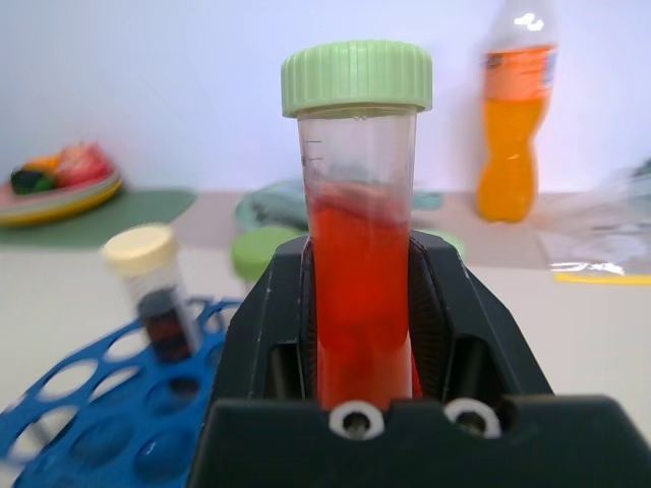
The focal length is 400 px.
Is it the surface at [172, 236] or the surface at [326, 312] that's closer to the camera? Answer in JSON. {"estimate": "surface at [326, 312]"}
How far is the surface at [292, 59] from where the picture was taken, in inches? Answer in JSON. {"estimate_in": 3.0}
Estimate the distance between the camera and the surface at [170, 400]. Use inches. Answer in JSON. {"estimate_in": 8.1}
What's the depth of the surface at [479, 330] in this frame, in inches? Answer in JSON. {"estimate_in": 2.6}
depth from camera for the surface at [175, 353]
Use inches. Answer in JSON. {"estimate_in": 8.7}
